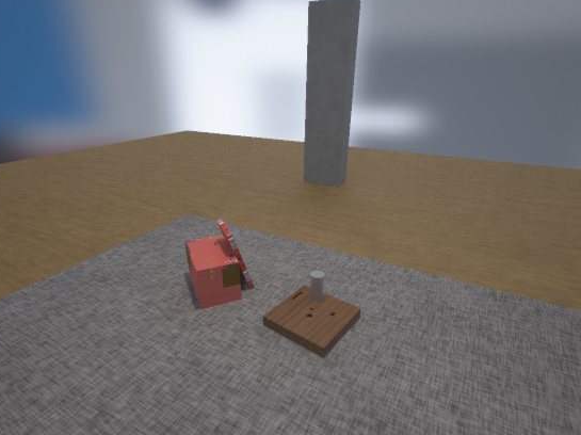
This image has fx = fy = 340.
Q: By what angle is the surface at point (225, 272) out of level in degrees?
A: 90°
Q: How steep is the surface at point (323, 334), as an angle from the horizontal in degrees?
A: 0°
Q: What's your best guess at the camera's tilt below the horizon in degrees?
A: 22°
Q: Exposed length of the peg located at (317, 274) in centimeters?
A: 4 cm
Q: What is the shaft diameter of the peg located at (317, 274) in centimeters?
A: 2 cm
